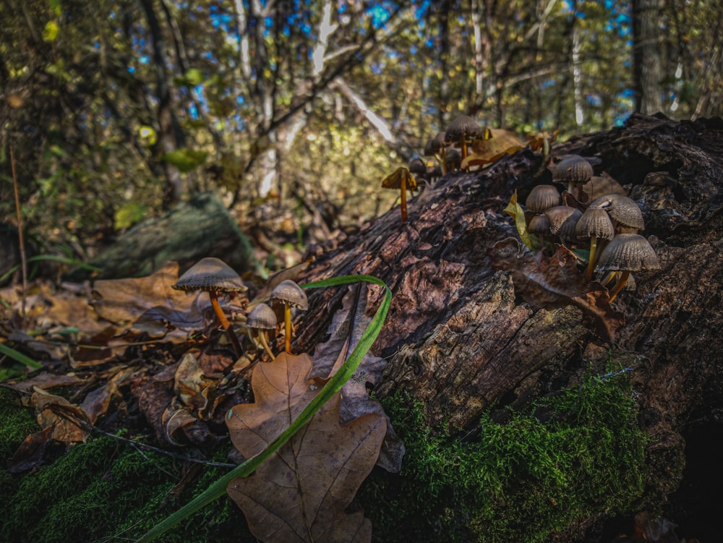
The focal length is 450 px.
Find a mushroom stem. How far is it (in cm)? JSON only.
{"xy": [225, 322], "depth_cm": 25.0}
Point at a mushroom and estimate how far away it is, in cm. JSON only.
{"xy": [215, 288], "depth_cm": 24.7}
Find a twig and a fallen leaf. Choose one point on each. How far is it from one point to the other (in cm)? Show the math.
Twig: at (20, 236), depth ≈ 38.3 cm
Fallen leaf: at (364, 372), depth ≈ 20.1 cm
Difference in the image plane ≈ 30.0 cm
Depth difference = 38.3 - 20.1 = 18.2 cm
Total distance = sqrt(difference in the image plane^2 + depth difference^2) = sqrt(30.0^2 + 18.2^2) = 35.1 cm
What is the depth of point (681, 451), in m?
0.195
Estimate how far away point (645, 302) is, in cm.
21.1
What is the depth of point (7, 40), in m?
0.475
